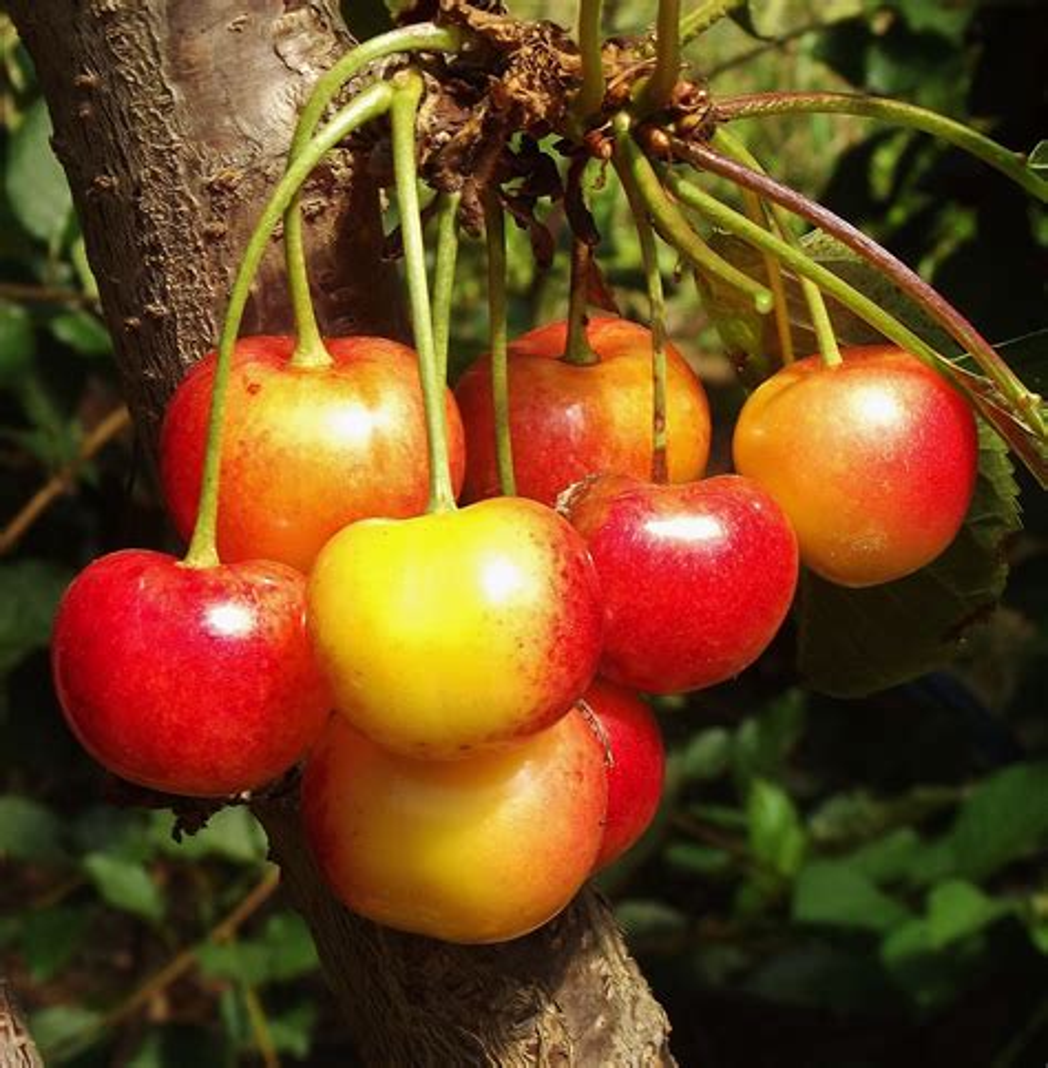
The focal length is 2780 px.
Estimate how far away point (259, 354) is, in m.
0.238
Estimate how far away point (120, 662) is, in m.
0.223
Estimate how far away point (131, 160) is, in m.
0.266
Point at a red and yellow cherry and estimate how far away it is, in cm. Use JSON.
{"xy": [456, 830], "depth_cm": 22.5}
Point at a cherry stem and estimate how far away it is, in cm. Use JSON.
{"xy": [242, 290], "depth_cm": 22.6}
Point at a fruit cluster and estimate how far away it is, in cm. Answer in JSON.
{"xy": [485, 598], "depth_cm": 21.5}
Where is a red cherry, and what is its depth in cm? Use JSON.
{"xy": [304, 445], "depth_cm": 22.9}
